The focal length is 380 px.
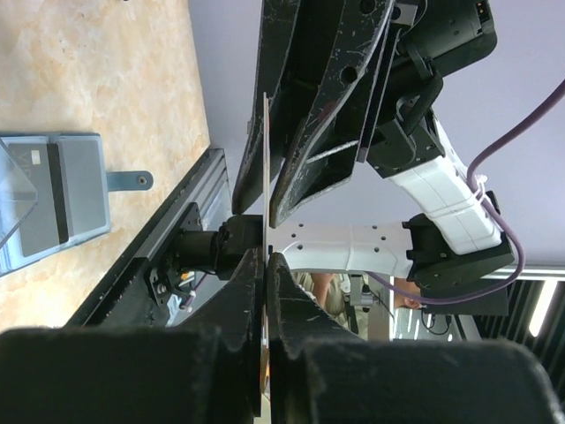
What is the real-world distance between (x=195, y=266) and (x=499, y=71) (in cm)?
60.8

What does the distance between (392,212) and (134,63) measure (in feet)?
1.976

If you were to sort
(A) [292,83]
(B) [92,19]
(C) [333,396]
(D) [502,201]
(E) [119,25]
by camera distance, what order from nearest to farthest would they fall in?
1. (C) [333,396]
2. (A) [292,83]
3. (B) [92,19]
4. (E) [119,25]
5. (D) [502,201]

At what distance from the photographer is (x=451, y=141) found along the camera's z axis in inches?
29.31

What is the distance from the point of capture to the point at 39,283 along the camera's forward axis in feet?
1.015

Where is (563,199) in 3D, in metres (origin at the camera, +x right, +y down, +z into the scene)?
(0.558, -0.025, 0.778)

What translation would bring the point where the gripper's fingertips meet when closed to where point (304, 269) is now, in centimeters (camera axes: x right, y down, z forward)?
(3.6, 6.0, 37.9)

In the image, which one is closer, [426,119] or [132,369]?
[132,369]

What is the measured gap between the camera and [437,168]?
35.3cm

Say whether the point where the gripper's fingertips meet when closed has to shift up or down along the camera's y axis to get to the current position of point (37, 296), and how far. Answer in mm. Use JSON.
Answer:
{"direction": "down", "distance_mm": 52}

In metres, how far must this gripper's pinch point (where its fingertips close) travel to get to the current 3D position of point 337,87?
0.094

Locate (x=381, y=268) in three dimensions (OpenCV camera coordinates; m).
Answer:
(0.130, 0.075, 0.508)

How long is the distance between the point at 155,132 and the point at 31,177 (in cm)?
25.0

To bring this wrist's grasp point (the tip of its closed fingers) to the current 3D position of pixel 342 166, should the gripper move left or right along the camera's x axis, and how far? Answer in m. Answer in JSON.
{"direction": "right", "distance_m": 0.042}

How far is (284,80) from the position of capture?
0.194 meters

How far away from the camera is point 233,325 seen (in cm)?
7.7

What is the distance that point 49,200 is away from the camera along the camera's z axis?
30.5 cm

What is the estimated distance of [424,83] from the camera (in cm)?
28.9

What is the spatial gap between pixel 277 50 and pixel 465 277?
0.402 m

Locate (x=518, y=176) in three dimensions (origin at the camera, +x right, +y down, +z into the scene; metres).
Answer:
(0.461, -0.070, 0.763)

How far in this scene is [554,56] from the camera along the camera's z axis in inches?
25.71

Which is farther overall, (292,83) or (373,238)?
(373,238)

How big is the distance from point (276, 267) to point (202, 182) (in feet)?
2.000

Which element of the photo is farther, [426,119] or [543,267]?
[543,267]

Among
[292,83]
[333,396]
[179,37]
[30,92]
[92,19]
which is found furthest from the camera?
[179,37]

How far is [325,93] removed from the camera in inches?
7.23

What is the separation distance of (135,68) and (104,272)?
0.827 feet
